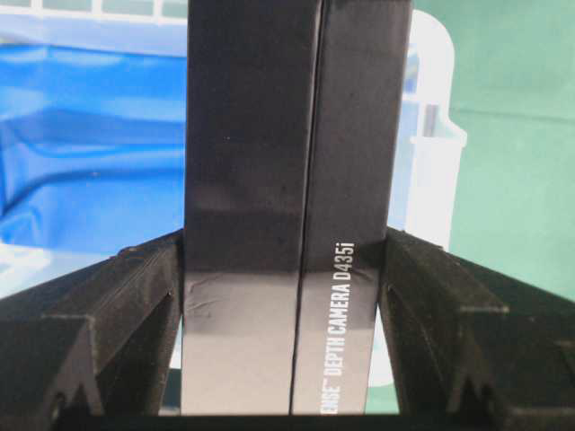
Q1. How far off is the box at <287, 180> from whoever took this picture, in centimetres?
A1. 14.0 cm

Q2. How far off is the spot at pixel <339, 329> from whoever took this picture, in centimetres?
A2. 15.4 cm

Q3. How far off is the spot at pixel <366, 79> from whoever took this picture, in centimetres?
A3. 13.5 cm

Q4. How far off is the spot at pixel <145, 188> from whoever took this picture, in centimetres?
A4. 43.6 cm

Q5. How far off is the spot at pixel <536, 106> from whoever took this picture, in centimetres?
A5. 43.6 cm

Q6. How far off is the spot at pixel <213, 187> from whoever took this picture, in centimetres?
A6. 14.1 cm

